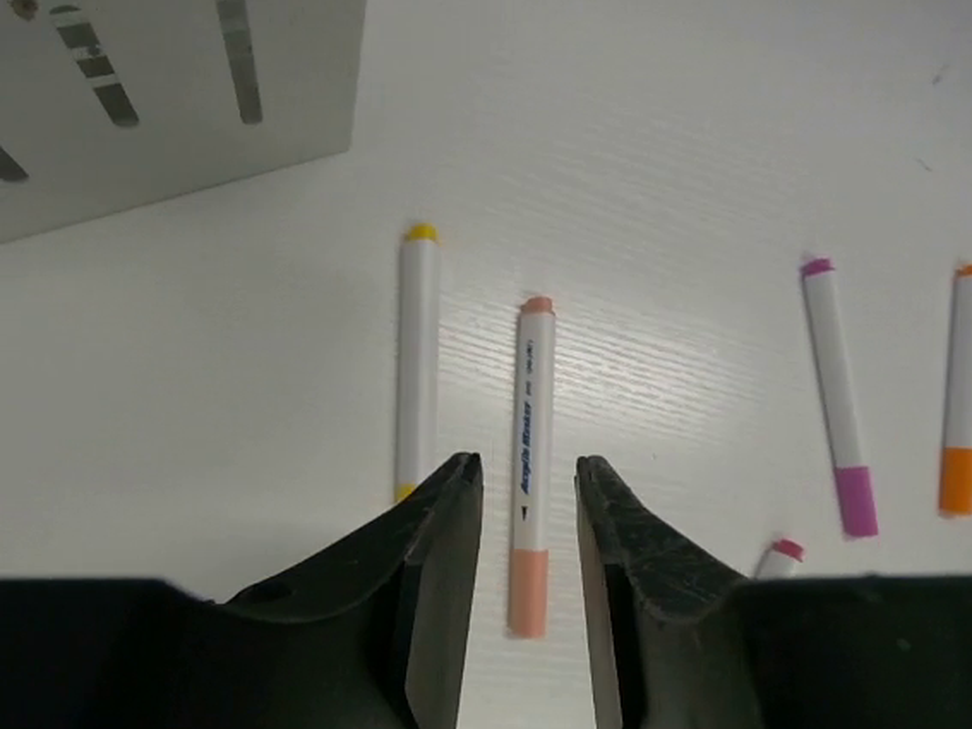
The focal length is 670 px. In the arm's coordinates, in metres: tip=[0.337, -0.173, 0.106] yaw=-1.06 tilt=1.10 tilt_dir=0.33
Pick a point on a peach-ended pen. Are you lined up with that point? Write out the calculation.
Peach-ended pen: at (527, 616)
Where the gripper would land if it went straight down: (450, 485)
Gap right in the picture ~ 0.027 m
Gap up in the picture ~ -0.045 m
Picture right, in the arm's axes = (cos(yaw), sin(yaw)) = (cos(-1.06), sin(-1.06)) = (0.489, -0.872)
Picture up, in the arm's axes = (-sin(yaw), cos(yaw)) = (0.872, 0.489)
Move = gap right * picture right + gap up * picture up = 0.027 * (0.489, -0.872) + (-0.045) * (0.872, 0.489) = (-0.026, -0.046) m
New position = tip + move = (0.337, -0.173) + (-0.026, -0.046) = (0.311, -0.219) m
Length of the move = sqrt((-0.026)**2 + (-0.046)**2) = 0.053 m
Lined up (within 0.02 m)? 0.053 >= 0.02, so no
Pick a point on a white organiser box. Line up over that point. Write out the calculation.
White organiser box: at (155, 84)
Where the gripper would land if it went straight down: (450, 485)
Gap right in the picture ~ -0.087 m
Gap up in the picture ~ 0.092 m
Picture right, in the arm's axes = (cos(yaw), sin(yaw)) = (cos(-1.06), sin(-1.06)) = (0.489, -0.872)
Picture up, in the arm's axes = (-sin(yaw), cos(yaw)) = (0.872, 0.489)
Move = gap right * picture right + gap up * picture up = -0.087 * (0.489, -0.872) + 0.092 * (0.872, 0.489) = (0.038, 0.121) m
New position = tip + move = (0.337, -0.173) + (0.038, 0.121) = (0.375, -0.052) m
Length of the move = sqrt(0.038**2 + 0.121**2) = 0.127 m
Lined up before the move (within 0.02 m)? 0.127 >= 0.02, so no
